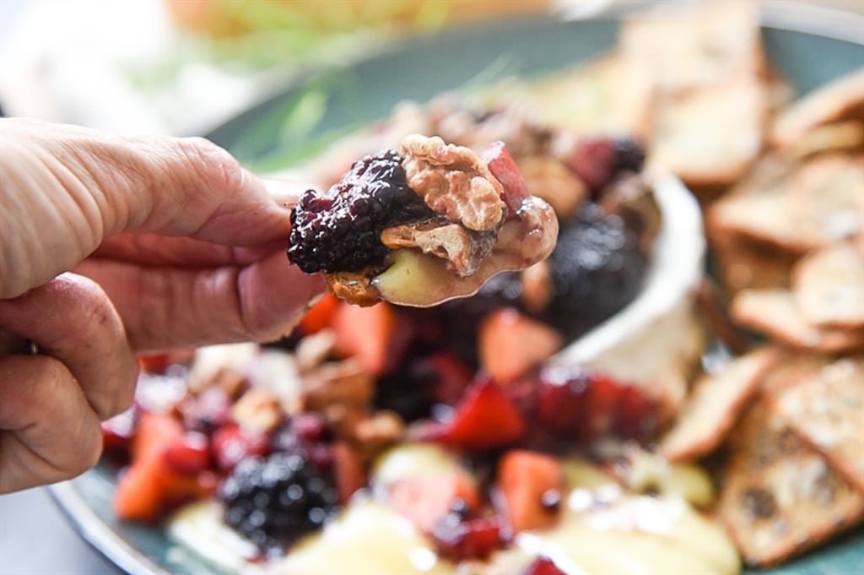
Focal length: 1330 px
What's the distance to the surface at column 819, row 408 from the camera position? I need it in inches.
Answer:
About 11.9 in.
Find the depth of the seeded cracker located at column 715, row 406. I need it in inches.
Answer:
The depth is 12.6 in.
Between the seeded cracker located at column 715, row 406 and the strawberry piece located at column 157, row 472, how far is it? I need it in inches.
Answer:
Best guess: 5.3 in.
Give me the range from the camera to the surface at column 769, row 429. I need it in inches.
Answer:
Depth: 12.3 in.
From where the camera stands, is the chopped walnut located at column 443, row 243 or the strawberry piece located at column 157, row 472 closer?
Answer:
The chopped walnut is nearer the lens.
